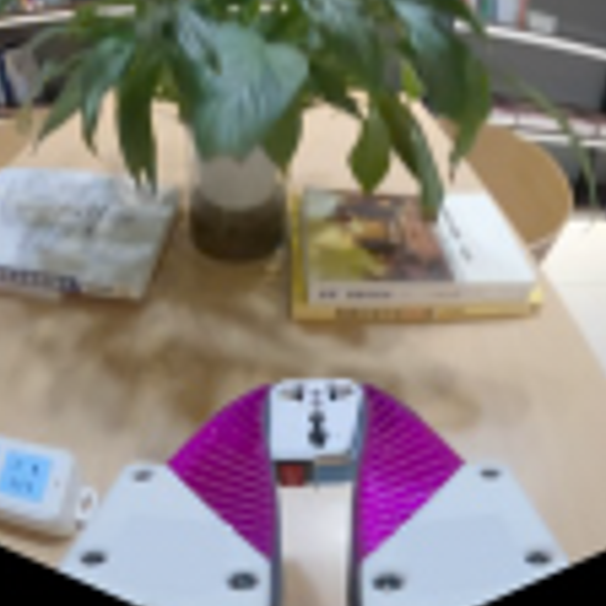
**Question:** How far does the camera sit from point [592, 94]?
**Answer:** roughly 187.7cm

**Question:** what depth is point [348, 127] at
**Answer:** roughly 71.4cm

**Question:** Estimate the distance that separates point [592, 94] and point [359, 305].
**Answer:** roughly 227.1cm

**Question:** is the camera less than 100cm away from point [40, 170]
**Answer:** yes

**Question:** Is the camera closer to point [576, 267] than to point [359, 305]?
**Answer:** no

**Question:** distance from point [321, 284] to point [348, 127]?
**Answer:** roughly 43.1cm

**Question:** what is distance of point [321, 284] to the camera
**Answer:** roughly 37.7cm

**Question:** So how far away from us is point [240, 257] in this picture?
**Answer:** roughly 44.5cm

